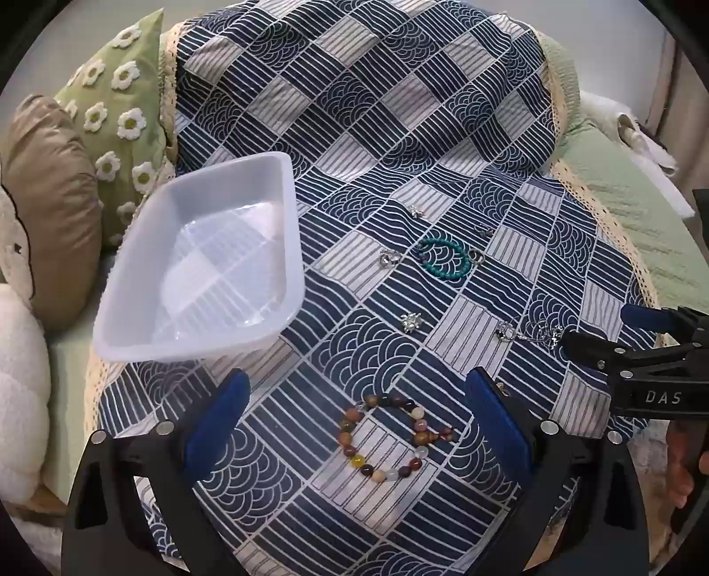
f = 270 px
The distance from the camera to point (x=544, y=236) is 31.8 centimetres.
Comparing how far point (x=279, y=85) and point (x=416, y=147) are from the camera, the nearer is point (x=279, y=85).
For point (x=128, y=382) versus point (x=160, y=229), closer to the camera is point (x=128, y=382).
For point (x=374, y=350) versus point (x=419, y=81), the deeper object is point (x=419, y=81).
Straight-line distance, point (x=160, y=229) to point (x=416, y=147): 40.7 centimetres.
Going straight from point (x=374, y=350) to point (x=128, y=382) covers 26.8 centimetres.
